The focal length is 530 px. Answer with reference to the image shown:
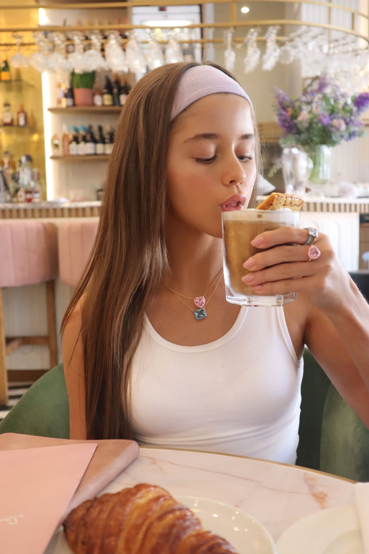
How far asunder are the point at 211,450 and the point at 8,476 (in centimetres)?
45

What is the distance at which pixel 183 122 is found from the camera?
1034mm

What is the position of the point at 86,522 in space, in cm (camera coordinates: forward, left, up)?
(53, 10, -25)

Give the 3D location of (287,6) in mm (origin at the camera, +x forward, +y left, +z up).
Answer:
(5641, -1104, 2901)

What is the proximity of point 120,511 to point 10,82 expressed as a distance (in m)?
5.81

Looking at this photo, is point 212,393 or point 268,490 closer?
point 268,490

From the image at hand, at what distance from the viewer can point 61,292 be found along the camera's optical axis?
138 inches

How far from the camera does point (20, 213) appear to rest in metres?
3.54

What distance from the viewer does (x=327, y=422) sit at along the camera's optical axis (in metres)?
1.17

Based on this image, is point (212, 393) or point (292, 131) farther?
point (292, 131)

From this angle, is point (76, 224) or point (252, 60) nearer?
point (76, 224)

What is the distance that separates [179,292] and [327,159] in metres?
2.73

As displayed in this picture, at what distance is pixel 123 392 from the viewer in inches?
40.8

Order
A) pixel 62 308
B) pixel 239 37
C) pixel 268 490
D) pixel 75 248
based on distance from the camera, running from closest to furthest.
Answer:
pixel 268 490, pixel 75 248, pixel 62 308, pixel 239 37

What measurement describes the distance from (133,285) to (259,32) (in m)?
4.53

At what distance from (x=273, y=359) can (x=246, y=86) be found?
0.66 meters

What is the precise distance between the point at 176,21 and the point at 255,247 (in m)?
5.09

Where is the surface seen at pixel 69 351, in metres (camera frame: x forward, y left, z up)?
(1.14, 0.25, -0.16)

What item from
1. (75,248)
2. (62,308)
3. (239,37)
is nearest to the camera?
(75,248)

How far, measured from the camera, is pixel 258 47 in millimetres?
5352

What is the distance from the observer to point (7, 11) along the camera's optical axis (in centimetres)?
560

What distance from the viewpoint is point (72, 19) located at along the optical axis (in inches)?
220

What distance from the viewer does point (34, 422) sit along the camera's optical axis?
1.09m
